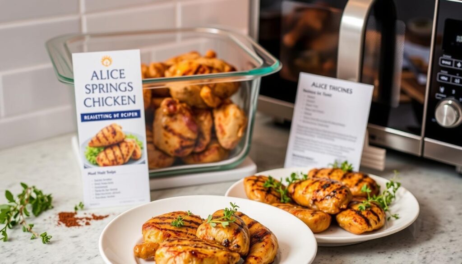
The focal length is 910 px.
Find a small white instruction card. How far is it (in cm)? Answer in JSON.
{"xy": [111, 127], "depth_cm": 102.7}
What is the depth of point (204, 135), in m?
1.082
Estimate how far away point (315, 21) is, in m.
1.190
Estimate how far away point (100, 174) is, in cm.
103.5
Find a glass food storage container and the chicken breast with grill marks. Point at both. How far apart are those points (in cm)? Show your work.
Glass food storage container: pixel (187, 85), depth ≈ 105.6 cm
Chicken breast with grill marks: pixel (348, 179), depth ≈ 104.4 cm
Offset across the image ≈ 21.6 cm
Depth offset = 105.6 - 104.4 = 1.2 cm
Straight-line distance = √(offset across the image² + depth offset²) = √(21.6² + 1.2²) = 21.6 cm
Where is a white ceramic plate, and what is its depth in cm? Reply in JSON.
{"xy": [338, 233], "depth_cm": 97.1}
